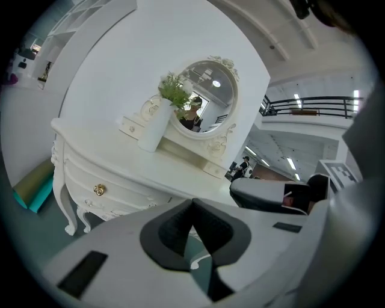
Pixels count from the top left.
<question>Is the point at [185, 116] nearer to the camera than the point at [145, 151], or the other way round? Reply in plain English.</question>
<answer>It's the point at [145, 151].</answer>
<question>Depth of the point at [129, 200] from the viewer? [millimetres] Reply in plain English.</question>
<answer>It's about 208 millimetres away.</answer>
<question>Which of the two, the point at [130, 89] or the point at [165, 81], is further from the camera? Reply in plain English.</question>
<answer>Probably the point at [130, 89].</answer>
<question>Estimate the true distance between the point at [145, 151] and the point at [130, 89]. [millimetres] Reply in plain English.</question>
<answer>Straight line: 455 millimetres.</answer>
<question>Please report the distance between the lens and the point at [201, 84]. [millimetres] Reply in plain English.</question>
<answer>Roughly 559 millimetres.</answer>
